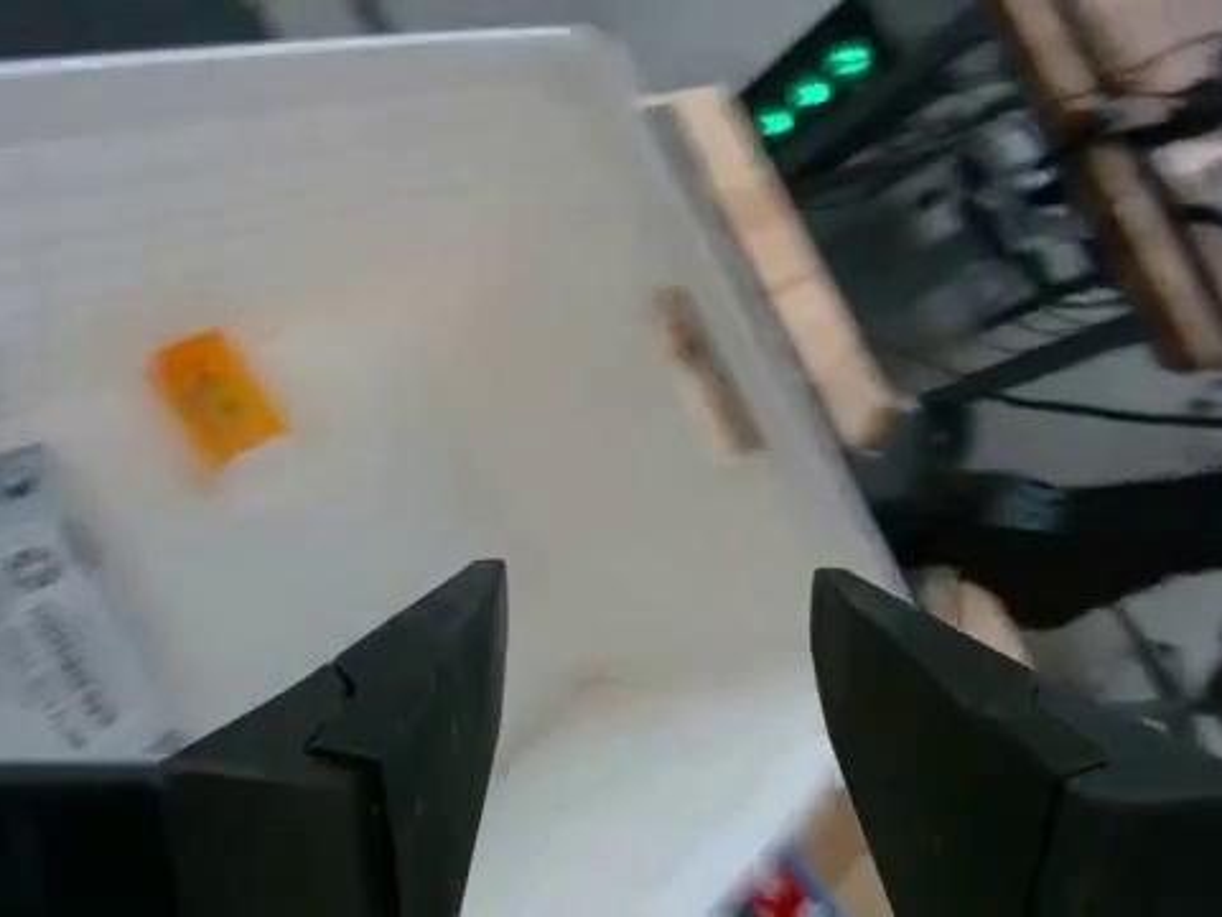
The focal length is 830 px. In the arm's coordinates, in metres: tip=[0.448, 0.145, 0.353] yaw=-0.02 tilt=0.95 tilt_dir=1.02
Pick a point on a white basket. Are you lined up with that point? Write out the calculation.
White basket: pixel (390, 202)
Where the gripper would land if it went straight down: (184, 773)
Error right in the picture ≈ 0.018 m
Error up in the picture ≈ 0.236 m
Picture right, in the arm's axes = (cos(yaw), sin(yaw)) = (cos(-0.02), sin(-0.02)) = (1.000, -0.020)
Picture up, in the arm's axes = (-sin(yaw), cos(yaw)) = (0.020, 1.000)
Move = error right × picture right + error up × picture up = 0.018 × (1.000, -0.020) + 0.236 × (0.020, 1.000) = (0.023, 0.236) m
Goal = tip + move = (0.448, 0.145) + (0.023, 0.236) = (0.471, 0.381) m
Length of the move = √(0.023² + 0.236²) = 0.237 m
Lined up (within 0.02 m)? 0.237 ≥ 0.02, so no
